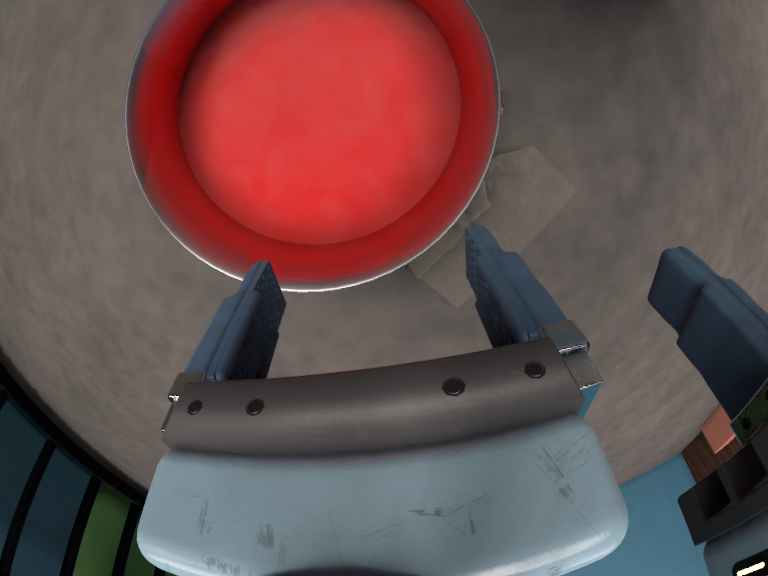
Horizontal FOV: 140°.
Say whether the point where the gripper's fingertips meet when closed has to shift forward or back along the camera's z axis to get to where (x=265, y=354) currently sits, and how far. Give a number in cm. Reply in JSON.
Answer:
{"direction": "back", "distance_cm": 2.8}

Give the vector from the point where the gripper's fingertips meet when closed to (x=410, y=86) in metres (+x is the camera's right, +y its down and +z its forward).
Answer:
(0.029, -0.155, 0.068)

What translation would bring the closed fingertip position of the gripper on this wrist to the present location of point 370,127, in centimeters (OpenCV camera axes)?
(-0.4, -12.4, 8.7)

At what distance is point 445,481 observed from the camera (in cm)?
4.3

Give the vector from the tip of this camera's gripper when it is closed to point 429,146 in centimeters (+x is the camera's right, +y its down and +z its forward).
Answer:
(4.6, -11.2, 9.8)

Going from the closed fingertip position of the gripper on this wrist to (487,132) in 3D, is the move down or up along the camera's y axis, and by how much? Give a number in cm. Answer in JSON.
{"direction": "up", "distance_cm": 9.5}

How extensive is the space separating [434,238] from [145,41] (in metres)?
0.266

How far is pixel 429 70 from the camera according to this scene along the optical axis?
0.700ft

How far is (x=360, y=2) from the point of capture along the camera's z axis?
17.7 cm

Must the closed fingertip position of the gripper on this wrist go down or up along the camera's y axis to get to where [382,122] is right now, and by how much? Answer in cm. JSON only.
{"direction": "up", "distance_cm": 12.8}

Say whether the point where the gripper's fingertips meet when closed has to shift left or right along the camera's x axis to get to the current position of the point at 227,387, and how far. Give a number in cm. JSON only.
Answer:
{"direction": "left", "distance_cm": 3.1}

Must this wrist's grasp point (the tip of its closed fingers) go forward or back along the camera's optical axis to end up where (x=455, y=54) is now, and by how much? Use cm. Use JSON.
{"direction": "forward", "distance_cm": 4.2}

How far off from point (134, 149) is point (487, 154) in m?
0.263

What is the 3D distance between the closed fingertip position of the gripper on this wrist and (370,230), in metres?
0.147

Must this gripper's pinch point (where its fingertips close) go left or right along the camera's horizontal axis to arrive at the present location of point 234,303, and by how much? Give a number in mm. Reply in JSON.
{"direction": "left", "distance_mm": 53}

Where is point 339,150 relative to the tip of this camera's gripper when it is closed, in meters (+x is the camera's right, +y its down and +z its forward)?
(-0.031, -0.107, 0.097)

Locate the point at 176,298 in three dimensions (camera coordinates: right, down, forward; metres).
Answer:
(-0.329, 0.017, 0.425)

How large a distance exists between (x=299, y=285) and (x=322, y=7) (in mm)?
234

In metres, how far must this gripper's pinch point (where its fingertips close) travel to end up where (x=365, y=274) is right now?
0.093

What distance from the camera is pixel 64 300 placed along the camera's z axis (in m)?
0.416
